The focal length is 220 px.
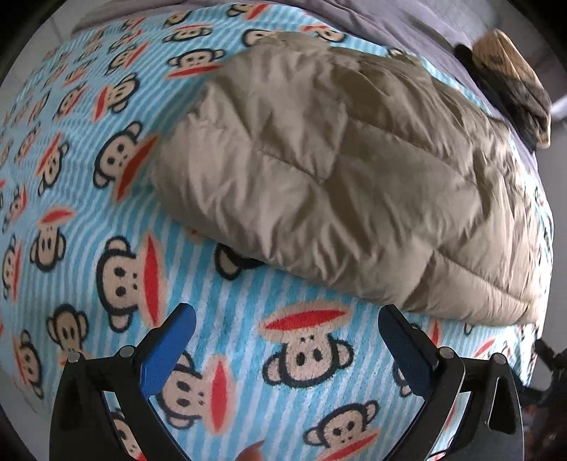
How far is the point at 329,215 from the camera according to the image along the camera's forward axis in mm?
120

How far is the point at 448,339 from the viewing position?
177 millimetres

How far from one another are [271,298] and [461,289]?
0.147 metres

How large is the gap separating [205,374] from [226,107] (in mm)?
194

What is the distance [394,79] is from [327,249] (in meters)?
0.151

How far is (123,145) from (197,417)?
0.255 meters

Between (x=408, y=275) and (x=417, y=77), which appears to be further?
(x=417, y=77)

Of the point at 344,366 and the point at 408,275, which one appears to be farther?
the point at 344,366

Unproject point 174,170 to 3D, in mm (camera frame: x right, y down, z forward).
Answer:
(-64, -41, 109)

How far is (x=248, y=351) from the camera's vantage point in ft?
0.496

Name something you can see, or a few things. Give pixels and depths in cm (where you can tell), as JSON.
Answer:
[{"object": "beige quilted jacket", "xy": [340, 170], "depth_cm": 12.4}, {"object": "fleece blanket", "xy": [88, 220]}]

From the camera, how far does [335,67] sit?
0.439ft

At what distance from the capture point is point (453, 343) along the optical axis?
0.580ft

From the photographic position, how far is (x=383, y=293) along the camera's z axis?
12.2cm

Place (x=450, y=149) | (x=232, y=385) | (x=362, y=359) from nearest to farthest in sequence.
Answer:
(x=450, y=149)
(x=232, y=385)
(x=362, y=359)

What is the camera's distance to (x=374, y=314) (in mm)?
174

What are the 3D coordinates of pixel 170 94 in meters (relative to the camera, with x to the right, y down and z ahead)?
(-0.125, -0.159, 0.170)

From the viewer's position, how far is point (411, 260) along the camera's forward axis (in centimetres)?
11.1
